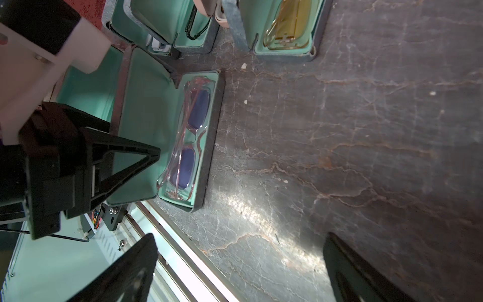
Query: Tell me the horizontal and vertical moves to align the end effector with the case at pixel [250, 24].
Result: Right by 10 mm and up by 115 mm
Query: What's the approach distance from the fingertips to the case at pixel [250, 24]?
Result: ~137 mm
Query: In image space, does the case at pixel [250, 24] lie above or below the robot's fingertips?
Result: Above
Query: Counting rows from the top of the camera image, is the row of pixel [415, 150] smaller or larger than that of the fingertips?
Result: Smaller
